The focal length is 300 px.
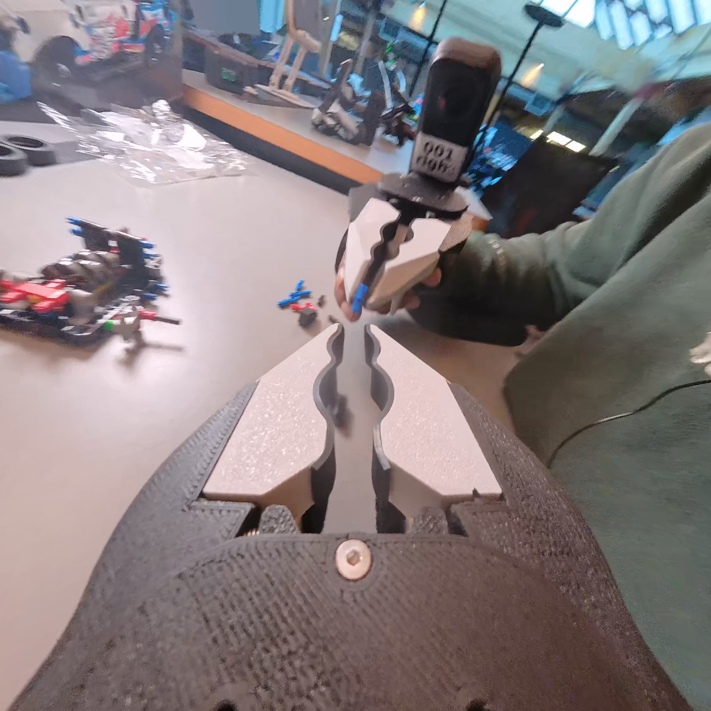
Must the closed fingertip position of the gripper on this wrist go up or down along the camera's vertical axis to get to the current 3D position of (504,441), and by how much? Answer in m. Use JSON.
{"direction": "down", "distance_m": 0.036}

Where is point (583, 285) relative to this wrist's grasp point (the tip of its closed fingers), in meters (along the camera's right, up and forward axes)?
(0.268, 0.068, 0.197)

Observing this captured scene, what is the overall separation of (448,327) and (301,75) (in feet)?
7.365

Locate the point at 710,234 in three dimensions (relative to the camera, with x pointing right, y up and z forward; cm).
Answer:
(24.9, 8.5, 21.0)

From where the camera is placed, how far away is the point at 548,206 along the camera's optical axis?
3.432ft

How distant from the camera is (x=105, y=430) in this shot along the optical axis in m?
0.156

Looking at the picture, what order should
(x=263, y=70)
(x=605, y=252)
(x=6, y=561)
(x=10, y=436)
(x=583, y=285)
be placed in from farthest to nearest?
1. (x=263, y=70)
2. (x=583, y=285)
3. (x=605, y=252)
4. (x=10, y=436)
5. (x=6, y=561)

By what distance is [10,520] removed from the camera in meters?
0.121

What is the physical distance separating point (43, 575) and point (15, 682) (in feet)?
0.096

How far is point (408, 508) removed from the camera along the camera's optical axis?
0.071 m

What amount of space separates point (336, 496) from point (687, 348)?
0.240m

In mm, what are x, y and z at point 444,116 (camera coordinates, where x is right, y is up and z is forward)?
(63, 167, 209)

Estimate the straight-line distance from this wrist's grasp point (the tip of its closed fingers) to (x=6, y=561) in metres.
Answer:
0.166

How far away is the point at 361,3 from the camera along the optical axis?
4.458 m

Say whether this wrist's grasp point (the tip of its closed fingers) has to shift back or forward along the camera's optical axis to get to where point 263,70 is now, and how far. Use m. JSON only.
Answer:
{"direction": "forward", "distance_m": 0.877}

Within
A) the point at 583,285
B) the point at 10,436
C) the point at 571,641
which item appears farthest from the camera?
the point at 583,285

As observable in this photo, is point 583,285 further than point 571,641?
Yes

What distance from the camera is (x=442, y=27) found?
14.398 feet

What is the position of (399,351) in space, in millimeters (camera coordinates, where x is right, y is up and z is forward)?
(16, 1, 112)

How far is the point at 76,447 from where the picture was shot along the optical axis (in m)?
0.147

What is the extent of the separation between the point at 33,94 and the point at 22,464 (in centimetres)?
50.0

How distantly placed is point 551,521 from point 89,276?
267 millimetres

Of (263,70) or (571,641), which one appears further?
(263,70)

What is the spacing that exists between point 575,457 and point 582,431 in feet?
0.067

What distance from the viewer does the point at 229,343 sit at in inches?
8.96

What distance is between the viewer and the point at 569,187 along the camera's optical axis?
0.993m

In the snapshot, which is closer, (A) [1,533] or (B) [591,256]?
(A) [1,533]
